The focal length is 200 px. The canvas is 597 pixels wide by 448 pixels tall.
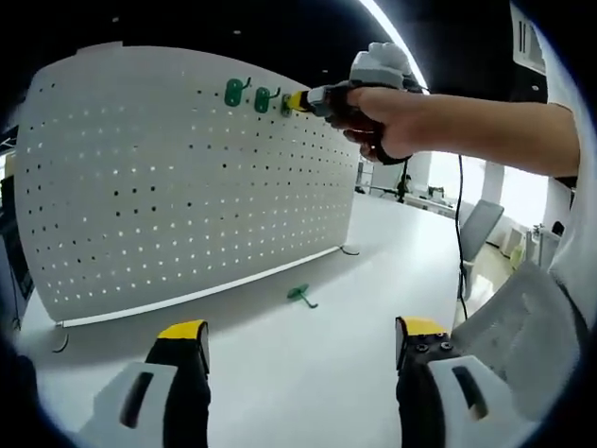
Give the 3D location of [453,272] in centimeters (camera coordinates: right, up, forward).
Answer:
(46.7, -14.3, 45.4)

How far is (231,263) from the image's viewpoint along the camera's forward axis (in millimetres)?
322

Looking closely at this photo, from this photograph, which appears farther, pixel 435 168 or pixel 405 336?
pixel 435 168

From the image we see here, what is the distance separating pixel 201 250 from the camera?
275mm

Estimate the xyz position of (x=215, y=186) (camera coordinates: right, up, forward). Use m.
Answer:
(-0.117, 0.053, 0.264)

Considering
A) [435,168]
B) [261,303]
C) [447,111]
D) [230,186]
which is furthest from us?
[435,168]

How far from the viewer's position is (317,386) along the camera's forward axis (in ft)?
0.55

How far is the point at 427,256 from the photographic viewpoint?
559 mm

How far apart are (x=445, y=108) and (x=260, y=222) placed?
0.31 meters

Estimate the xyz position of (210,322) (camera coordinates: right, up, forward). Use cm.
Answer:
(-12.7, -14.0, 24.1)

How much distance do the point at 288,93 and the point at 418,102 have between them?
0.24 m

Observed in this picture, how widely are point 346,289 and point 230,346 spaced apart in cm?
24.1

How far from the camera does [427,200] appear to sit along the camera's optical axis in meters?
3.04

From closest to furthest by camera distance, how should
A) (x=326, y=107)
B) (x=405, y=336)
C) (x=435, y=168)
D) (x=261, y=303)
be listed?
(x=405, y=336), (x=326, y=107), (x=261, y=303), (x=435, y=168)

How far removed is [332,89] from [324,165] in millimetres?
211

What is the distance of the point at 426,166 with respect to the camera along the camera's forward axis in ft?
14.25

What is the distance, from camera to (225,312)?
0.27 meters

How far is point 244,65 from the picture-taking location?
221mm

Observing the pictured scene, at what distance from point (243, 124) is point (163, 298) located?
11.40 inches

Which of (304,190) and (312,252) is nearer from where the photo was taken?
(304,190)

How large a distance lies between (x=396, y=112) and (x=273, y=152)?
0.21 meters

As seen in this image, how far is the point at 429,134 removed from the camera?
0.443 ft

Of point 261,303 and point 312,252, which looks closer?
point 261,303
